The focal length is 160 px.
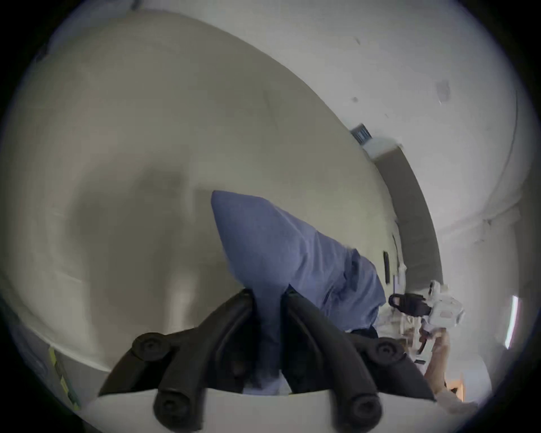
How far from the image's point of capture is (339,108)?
900mm

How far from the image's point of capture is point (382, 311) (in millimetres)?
441

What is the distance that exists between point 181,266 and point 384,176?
1.47 metres

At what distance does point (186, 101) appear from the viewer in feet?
0.61

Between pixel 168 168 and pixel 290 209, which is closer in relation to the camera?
pixel 168 168

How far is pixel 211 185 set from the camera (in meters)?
0.18

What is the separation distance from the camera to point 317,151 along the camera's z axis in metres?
0.40

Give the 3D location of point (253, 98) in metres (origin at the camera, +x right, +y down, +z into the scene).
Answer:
(-0.039, -0.271, 0.300)

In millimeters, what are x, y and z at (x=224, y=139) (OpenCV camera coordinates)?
(-69, -115, 214)

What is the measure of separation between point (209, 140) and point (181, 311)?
0.21m

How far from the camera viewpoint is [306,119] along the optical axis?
445 mm

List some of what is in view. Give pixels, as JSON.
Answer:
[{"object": "blue cloth", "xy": [267, 296]}]

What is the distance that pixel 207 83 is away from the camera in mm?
225

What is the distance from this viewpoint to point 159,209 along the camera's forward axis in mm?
138

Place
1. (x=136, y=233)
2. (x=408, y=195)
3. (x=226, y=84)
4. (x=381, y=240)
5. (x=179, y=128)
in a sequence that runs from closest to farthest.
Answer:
(x=136, y=233) → (x=179, y=128) → (x=226, y=84) → (x=381, y=240) → (x=408, y=195)

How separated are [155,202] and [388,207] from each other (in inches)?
44.02

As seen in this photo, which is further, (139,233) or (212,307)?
(212,307)

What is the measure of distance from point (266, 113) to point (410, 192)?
1188 millimetres
